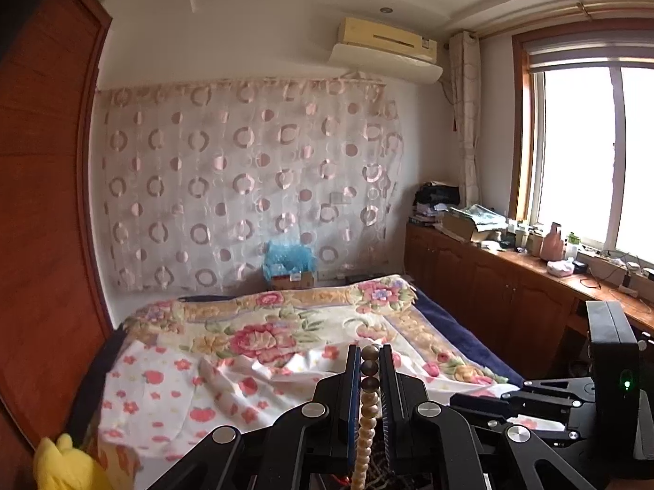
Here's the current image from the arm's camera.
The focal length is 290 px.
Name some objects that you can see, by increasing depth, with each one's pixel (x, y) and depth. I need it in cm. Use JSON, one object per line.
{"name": "wooden cabinet", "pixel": [521, 315], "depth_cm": 143.2}
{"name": "pink bottle", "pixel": [552, 249], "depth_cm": 143.3}
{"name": "white air conditioner", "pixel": [363, 45], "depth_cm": 152.6}
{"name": "patterned curtain", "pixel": [199, 179], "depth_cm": 159.4}
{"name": "patterned curtain", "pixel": [465, 58], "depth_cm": 165.3}
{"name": "cardboard box", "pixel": [463, 227], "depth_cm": 180.3}
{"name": "cardboard box", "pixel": [303, 280], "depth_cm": 192.4}
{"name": "blue plastic bag", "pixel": [279, 259], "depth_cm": 200.8}

